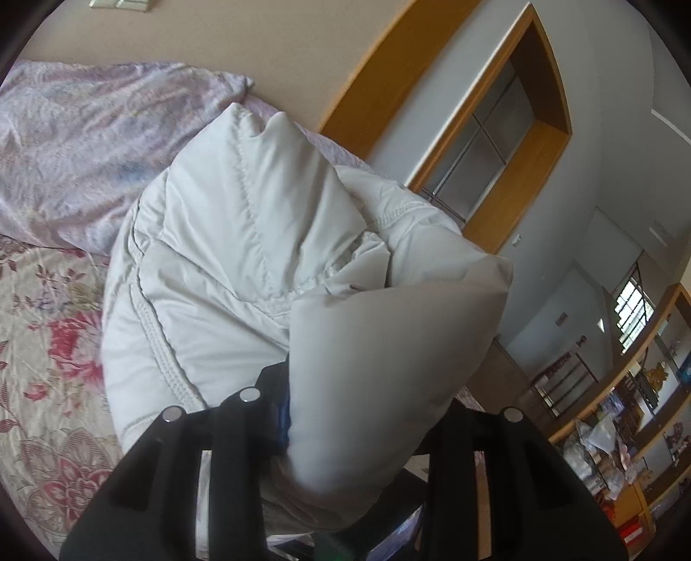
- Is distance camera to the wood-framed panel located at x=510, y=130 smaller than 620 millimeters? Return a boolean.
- false
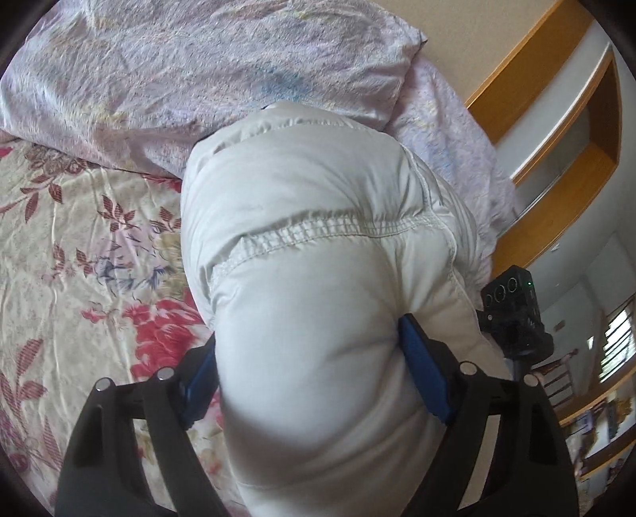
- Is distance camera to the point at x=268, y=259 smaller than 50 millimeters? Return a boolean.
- false
